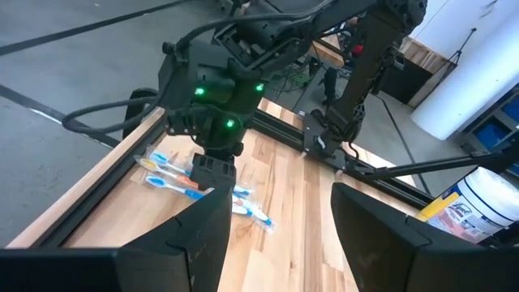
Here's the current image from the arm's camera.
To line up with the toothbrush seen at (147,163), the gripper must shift left.
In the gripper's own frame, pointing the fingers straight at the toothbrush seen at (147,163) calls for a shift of 0.21 m left and 0.12 m down.
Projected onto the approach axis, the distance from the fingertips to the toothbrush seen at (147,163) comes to 0.31 m.
